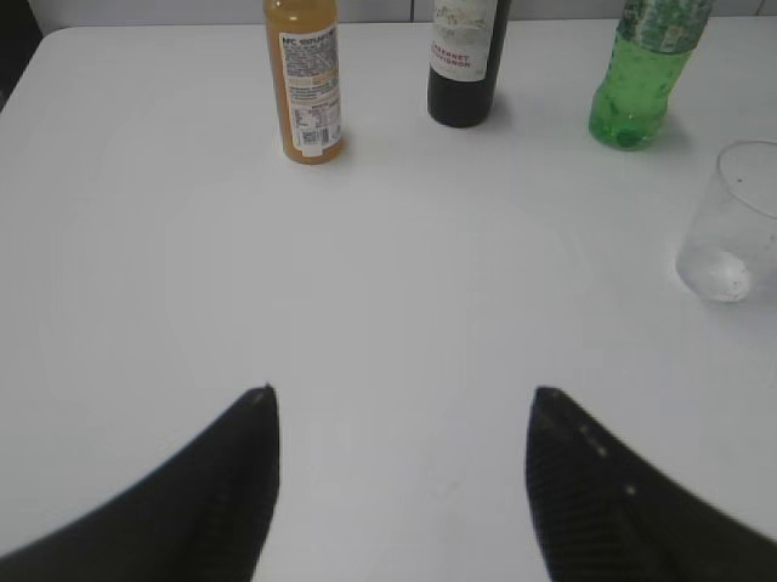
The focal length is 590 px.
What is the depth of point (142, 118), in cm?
54.3
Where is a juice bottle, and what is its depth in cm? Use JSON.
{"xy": [305, 79], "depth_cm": 44.3}
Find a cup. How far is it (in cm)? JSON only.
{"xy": [731, 223], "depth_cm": 38.0}
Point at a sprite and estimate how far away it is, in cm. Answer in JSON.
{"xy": [637, 73], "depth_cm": 47.2}
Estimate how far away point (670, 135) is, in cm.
54.8
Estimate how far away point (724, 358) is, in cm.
39.7
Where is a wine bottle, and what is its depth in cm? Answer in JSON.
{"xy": [464, 62], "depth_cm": 48.9}
